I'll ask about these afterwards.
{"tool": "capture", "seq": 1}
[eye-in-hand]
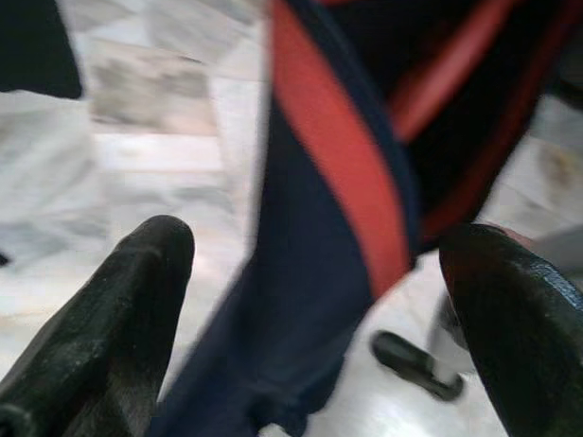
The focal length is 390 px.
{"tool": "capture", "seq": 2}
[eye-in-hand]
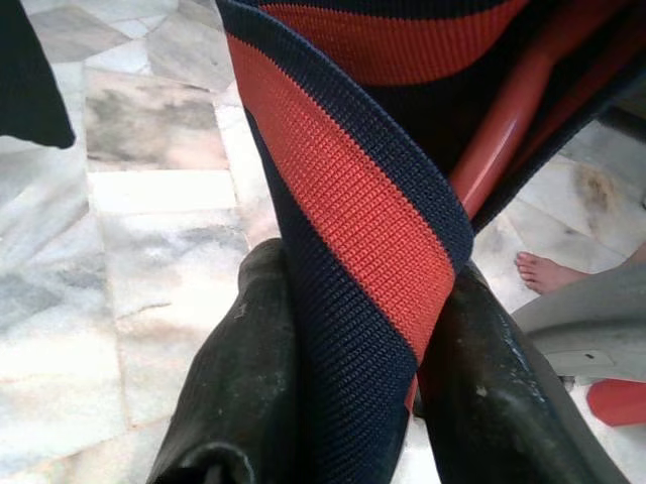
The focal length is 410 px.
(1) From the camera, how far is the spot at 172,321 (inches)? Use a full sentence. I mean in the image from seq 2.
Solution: In camera coordinates, the spot at 172,321 has a depth of 30.0 inches.
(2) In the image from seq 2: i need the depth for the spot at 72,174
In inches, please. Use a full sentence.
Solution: The distance between the camera and the spot at 72,174 comes out to 35.4 inches.
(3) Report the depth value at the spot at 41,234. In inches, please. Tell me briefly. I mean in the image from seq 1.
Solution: The spot at 41,234 sits 31.7 inches from the camera.
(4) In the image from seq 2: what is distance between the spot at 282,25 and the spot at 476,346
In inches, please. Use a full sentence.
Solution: Between the spot at 282,25 and the spot at 476,346, the distance is 2.2 inches.
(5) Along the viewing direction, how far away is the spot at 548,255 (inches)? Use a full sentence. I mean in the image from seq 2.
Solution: The z-distance from the camera to the spot at 548,255 is 38.5 inches.
